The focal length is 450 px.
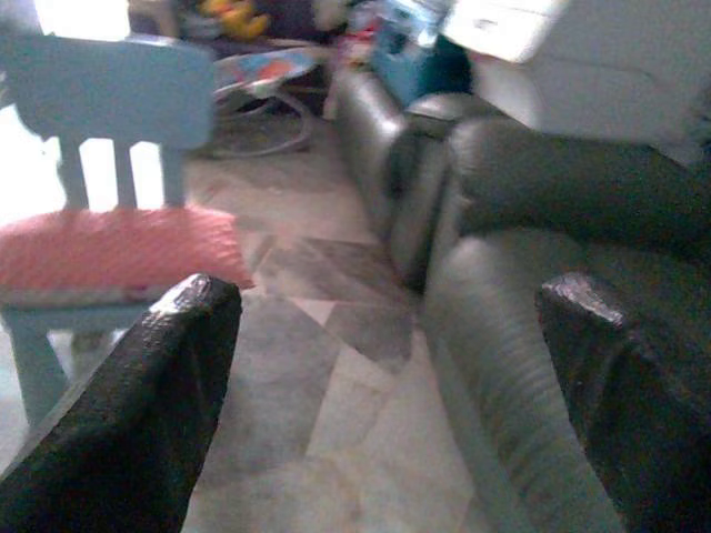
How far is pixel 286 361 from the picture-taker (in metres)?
1.04

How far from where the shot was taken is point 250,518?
77.0 cm

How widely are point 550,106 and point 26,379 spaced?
3.454ft

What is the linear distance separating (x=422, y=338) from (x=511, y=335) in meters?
0.53

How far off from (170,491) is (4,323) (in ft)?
2.70

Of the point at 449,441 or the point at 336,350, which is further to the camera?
the point at 336,350

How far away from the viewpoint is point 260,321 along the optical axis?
44.68 inches

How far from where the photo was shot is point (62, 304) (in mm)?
697

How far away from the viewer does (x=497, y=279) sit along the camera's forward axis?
707mm

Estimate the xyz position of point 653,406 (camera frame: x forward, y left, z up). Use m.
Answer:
(0.066, -0.044, -0.022)

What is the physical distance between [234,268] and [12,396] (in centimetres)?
55.1

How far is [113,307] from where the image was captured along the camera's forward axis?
0.72 m

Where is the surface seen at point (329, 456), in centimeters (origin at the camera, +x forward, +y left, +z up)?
(86.7, 5.3, -38.2)

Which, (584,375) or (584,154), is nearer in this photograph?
(584,375)

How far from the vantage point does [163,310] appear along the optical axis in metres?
0.08

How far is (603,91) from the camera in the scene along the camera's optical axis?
818mm

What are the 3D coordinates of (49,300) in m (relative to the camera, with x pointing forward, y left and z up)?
(0.685, 0.472, -0.062)

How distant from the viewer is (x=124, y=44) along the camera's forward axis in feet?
2.54

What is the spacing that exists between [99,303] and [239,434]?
37.0cm

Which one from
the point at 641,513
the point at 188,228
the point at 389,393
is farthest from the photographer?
the point at 389,393

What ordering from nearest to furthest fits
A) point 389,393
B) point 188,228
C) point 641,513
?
point 641,513, point 188,228, point 389,393

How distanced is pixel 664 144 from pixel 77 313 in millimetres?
1130

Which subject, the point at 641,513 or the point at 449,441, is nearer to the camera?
the point at 641,513
